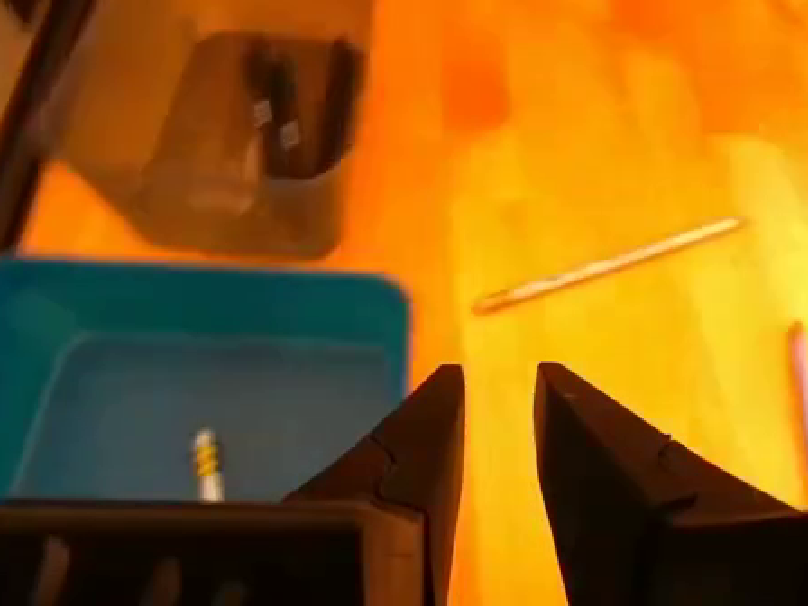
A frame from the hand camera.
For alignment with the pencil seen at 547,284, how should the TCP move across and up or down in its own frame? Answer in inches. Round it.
right 2; down 2

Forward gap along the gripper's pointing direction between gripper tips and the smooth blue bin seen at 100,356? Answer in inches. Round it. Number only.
6

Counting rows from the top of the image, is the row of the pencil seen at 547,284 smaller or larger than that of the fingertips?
smaller

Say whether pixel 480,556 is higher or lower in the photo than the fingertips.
lower

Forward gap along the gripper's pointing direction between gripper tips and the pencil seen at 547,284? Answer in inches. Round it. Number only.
9

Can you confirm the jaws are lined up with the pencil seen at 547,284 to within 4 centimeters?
no

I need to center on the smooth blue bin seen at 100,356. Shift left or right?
left

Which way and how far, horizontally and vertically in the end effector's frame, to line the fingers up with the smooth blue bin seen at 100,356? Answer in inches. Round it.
left 7; down 3

